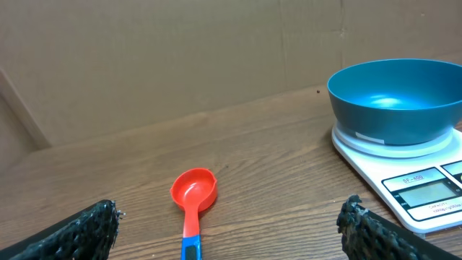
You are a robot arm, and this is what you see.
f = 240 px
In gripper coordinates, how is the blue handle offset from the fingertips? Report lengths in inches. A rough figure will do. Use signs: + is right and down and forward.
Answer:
(-2, 6, 4)
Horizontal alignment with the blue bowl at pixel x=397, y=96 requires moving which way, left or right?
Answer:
right
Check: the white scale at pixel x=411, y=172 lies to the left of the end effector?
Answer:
No.
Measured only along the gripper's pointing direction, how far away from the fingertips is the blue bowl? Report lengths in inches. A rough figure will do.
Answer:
11
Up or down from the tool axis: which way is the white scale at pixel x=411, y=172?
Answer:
down
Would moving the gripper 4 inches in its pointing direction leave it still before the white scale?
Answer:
Yes.
